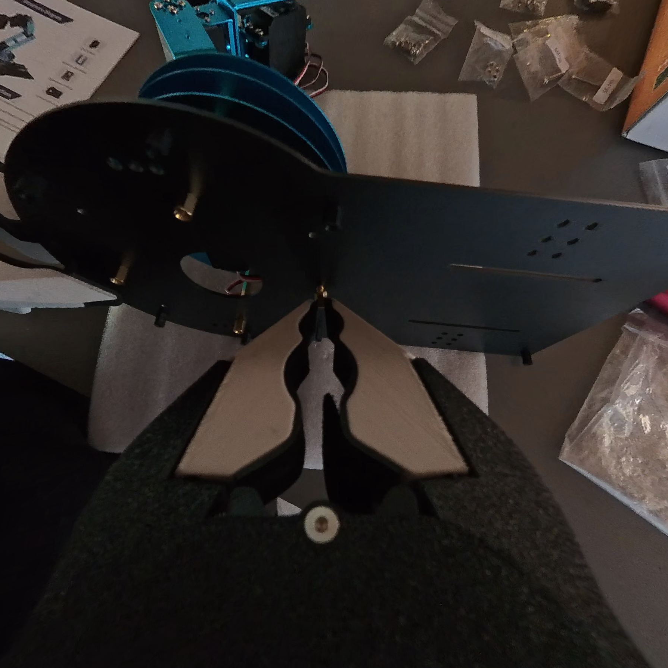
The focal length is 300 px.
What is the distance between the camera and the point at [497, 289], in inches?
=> 5.7 inches
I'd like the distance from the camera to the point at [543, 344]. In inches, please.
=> 7.9 inches
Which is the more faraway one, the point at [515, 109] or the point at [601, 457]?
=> the point at [515, 109]
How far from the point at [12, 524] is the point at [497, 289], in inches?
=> 11.4 inches
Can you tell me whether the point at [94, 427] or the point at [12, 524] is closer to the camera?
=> the point at [12, 524]
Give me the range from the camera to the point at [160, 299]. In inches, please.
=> 6.9 inches
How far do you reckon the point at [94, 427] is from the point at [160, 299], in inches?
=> 4.6 inches
